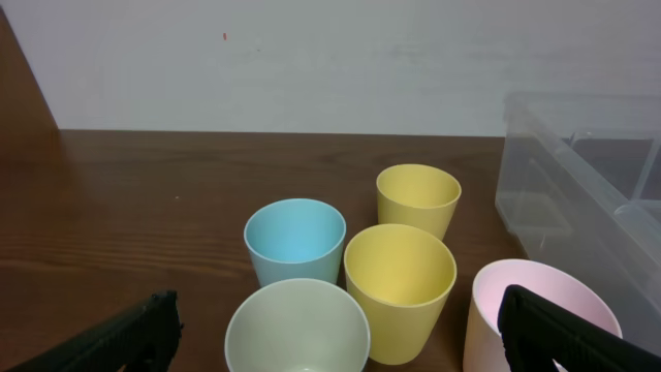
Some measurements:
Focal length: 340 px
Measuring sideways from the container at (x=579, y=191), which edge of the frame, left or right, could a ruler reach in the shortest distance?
Right.
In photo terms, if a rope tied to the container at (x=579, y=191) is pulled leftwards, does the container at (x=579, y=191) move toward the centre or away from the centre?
Toward the centre.
